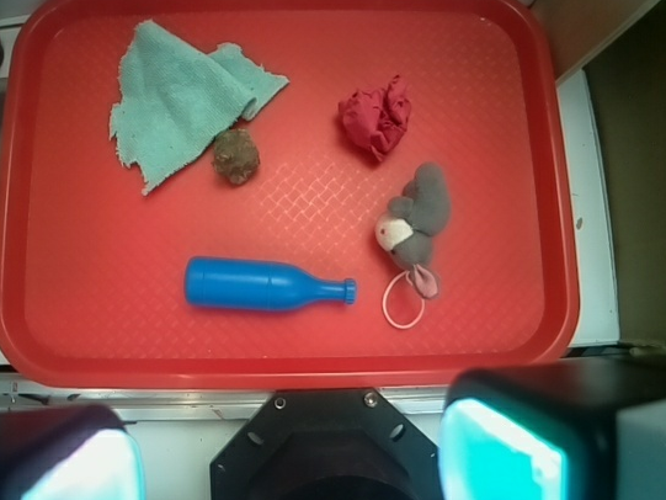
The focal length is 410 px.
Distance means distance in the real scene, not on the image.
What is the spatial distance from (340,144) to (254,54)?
103 millimetres

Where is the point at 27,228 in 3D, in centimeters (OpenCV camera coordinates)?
(-24.1, -1.8, 29.3)

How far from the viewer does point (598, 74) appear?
0.353m

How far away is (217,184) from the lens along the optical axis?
31.4 cm

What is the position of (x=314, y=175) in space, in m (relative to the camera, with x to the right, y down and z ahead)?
(-0.014, -0.059, 0.324)

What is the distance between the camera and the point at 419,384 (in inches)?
11.85

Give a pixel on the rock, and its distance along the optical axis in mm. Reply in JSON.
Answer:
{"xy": [238, 157], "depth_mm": 300}

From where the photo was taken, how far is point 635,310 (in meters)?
0.334

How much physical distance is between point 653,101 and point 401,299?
241 mm

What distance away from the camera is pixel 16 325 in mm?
275

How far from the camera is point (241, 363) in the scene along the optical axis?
29.5 centimetres

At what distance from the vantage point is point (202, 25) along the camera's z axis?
32.8cm

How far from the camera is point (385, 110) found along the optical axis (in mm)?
300

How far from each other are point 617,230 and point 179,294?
0.364 m

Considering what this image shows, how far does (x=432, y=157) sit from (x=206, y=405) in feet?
0.867
